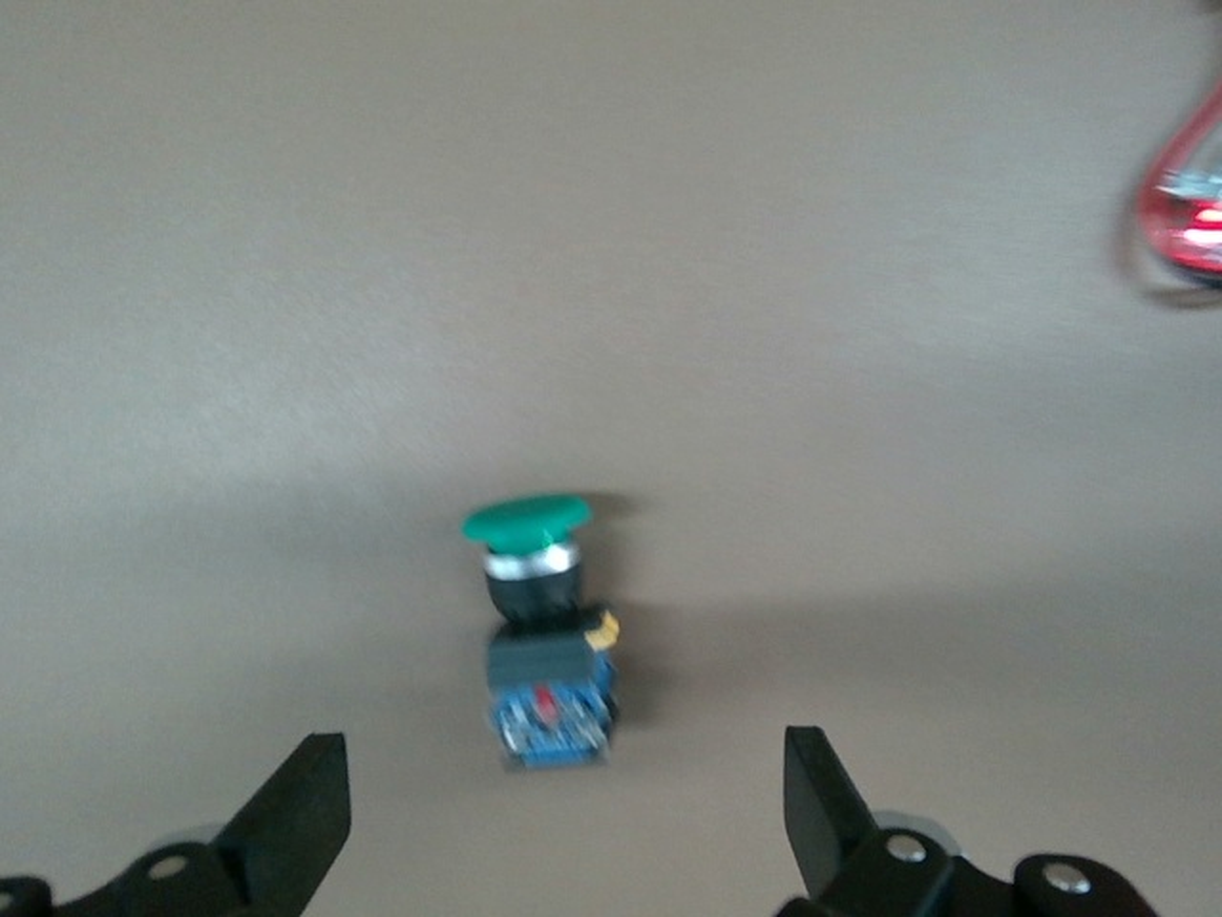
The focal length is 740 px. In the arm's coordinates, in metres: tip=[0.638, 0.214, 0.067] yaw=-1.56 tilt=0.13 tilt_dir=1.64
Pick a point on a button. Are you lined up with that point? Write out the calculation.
Button: at (547, 639)
Going straight down, the gripper lands at: (610, 652)
Offset right in the picture ≈ -0.018 m
Offset up in the picture ≈ 0.006 m
Picture right, in the arm's axes = (cos(yaw), sin(yaw)) = (cos(-1.56), sin(-1.56)) = (0.011, -1.000)
Picture up, in the arm's axes = (-sin(yaw), cos(yaw)) = (1.000, 0.011)
Move = offset right × picture right + offset up × picture up = -0.018 × (0.011, -1.000) + 0.006 × (1.000, 0.011) = (0.006, 0.018) m
Goal = tip + move = (0.638, 0.214) + (0.006, 0.018) = (0.644, 0.232) m
Distance to move = √(0.006² + 0.018²) = 0.019 m
Lined up (within 0.02 m)? 0.019 < 0.02, so yes
